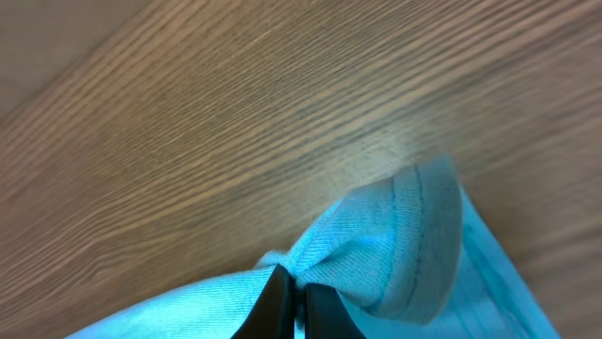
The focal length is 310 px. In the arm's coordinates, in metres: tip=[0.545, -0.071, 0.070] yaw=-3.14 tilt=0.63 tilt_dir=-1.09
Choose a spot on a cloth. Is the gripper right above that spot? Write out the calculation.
Cloth: pixel (410, 291)
Where the gripper would land: (341, 250)
Offset right in the image: about 0.034 m
Offset up in the image: about -0.015 m
Image right, in the arm's axes = (cos(yaw), sin(yaw)) = (cos(-3.14), sin(-3.14)) = (-1.000, -0.002)
Image up, in the arm's axes = (-sin(yaw), cos(yaw)) = (0.002, -1.000)
Move = offset right * image right + offset up * image up = 0.034 * (-1.000, -0.002) + (-0.015) * (0.002, -1.000) = (-0.034, 0.015) m
Target = tip + move = (0.545, -0.071) + (-0.034, 0.015) = (0.511, -0.056) m
Length of the move = sqrt((-0.034)^2 + 0.015^2) = 0.037 m
Lined up (within 0.02 m)? 0.037 >= 0.02, so no
